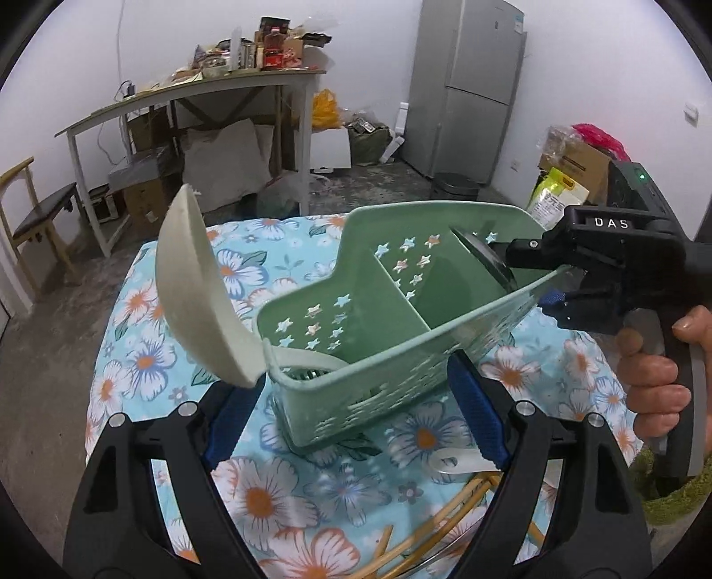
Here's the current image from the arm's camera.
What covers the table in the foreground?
A light blue floral tablecloth
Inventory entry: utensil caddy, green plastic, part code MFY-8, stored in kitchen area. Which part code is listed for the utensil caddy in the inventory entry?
MFY-8
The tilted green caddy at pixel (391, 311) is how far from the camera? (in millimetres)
148 mm
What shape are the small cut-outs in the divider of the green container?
They are shaped like little stars.
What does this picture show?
A hand-held gripper with black fingers is at a tilted green plastic utensil holder above a table with a floral cloth, in a room with a fridge and a cluttered table behind.
